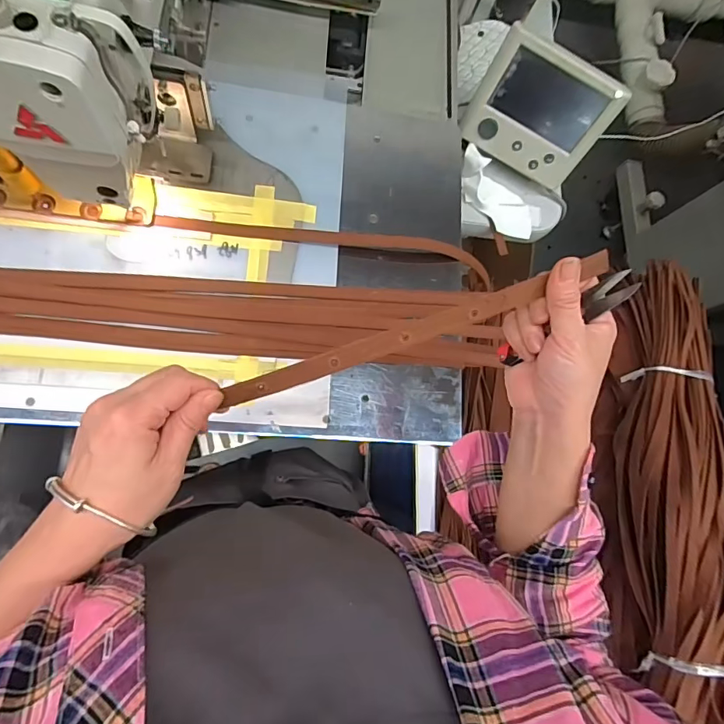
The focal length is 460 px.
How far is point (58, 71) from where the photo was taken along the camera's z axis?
0.308 metres

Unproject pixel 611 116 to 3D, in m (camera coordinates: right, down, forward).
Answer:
(0.375, -0.369, 0.689)

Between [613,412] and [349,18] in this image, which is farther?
[613,412]

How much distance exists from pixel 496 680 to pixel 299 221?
1.710ft

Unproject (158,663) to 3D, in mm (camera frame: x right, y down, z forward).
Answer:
(-85, 126, 191)

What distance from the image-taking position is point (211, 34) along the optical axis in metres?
0.624

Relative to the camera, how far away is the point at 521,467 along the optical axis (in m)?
0.347

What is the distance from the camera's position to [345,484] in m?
0.548

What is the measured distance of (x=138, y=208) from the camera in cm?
54.6

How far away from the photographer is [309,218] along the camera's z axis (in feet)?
1.942

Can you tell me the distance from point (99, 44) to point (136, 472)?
1.007 ft

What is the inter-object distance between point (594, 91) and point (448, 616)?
0.745 metres

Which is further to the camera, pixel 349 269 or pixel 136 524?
pixel 349 269

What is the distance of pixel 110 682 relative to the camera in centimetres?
18.0

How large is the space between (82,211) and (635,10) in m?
2.110

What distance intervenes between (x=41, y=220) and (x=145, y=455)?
0.437 m

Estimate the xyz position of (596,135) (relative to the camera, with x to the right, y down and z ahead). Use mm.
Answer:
(364, -352, 713)

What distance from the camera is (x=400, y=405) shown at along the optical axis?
569 millimetres

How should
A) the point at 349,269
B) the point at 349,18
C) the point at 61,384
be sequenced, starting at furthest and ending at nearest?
the point at 349,18 → the point at 349,269 → the point at 61,384

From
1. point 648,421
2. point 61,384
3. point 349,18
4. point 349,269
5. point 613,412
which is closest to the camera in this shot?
point 61,384

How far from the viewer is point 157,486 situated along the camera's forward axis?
25.9cm

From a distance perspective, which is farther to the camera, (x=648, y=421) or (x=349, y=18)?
(x=648, y=421)

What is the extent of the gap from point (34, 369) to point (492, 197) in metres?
0.708
